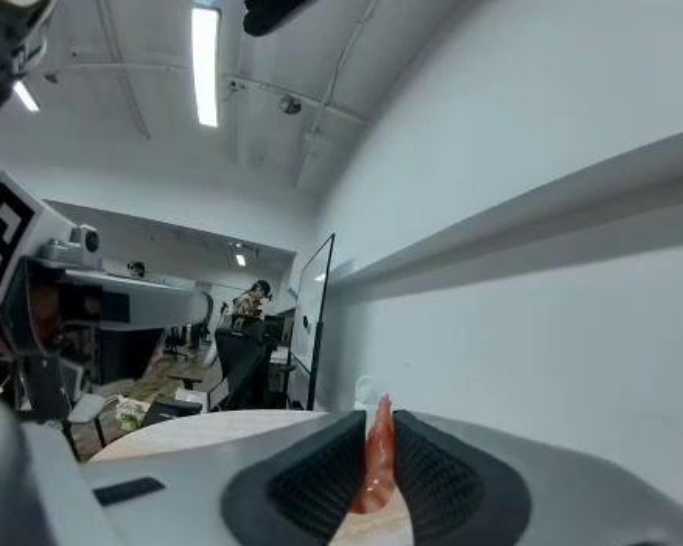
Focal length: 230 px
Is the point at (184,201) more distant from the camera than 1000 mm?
yes

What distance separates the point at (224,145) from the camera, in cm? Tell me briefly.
The camera sees the point at (224,145) at a depth of 346.5 cm.

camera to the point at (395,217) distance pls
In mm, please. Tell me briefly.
From the lens, the point at (395,217) is about 1116 mm away.

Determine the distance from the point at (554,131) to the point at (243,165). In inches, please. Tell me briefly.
A string stretched from the point at (554,131) to the point at (243,165) would measure 155.6 in.

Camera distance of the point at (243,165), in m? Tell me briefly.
From where the picture was taken, the point at (243,165) is about 3.506 m away.

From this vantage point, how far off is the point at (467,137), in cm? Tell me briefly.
The point at (467,137) has a depth from the camera of 71.8 cm.

